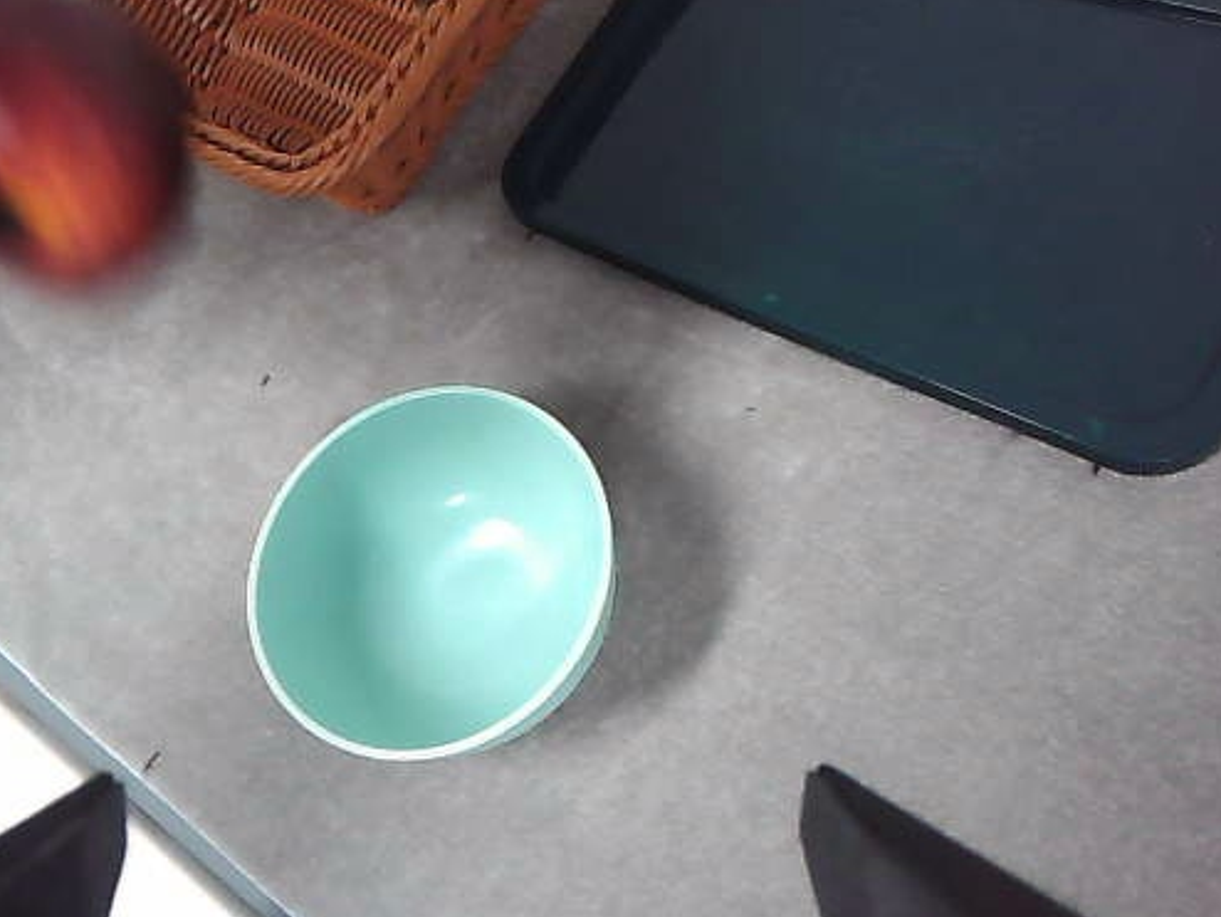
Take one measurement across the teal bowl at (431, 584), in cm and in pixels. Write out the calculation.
Physical size ≈ 12.0 cm
Edges: (431, 389), (431, 757)
Size in the image = 757 - 389 = 368 px
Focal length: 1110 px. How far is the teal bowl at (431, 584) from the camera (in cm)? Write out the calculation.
Distance from the camera = focal length * physical size / size in the image = 1110 * 12.0 / 368 = 36.2 cm
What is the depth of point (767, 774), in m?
0.332
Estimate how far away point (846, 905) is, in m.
0.109
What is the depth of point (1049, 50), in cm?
37.6
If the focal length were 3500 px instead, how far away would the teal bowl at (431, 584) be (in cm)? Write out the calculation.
Distance from the camera = focal length * physical size / size in the image = 3500 * 12.0 / 368 = 114.1 cm
